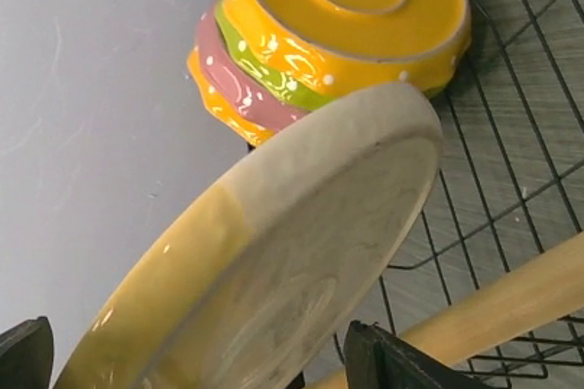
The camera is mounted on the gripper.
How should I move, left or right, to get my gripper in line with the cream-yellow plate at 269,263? Right, I think.
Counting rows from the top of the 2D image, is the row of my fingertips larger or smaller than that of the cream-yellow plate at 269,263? The row number is larger for the fingertips.
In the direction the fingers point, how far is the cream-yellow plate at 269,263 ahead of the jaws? Estimated 1.4 cm.
